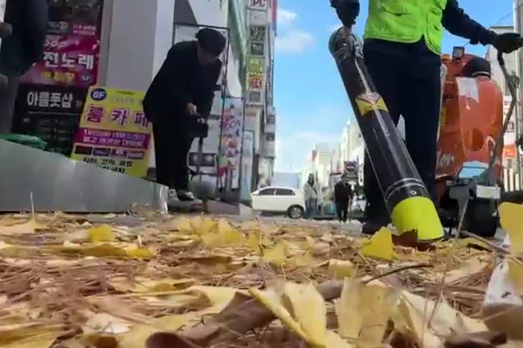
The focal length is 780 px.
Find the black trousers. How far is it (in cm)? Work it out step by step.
Pixel: (407, 103)
Edges: (388, 218), (407, 45)
Span in pixels = sqrt((407 - 388)**2 + (218 - 45)**2) = 174 px
Real span ~ 89.5 cm
Depth = focal length * real span / span in pixels = 780 * 89.5 / 174 = 401.2 cm
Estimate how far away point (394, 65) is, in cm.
389.2
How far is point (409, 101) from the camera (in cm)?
402.8
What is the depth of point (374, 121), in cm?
339.1
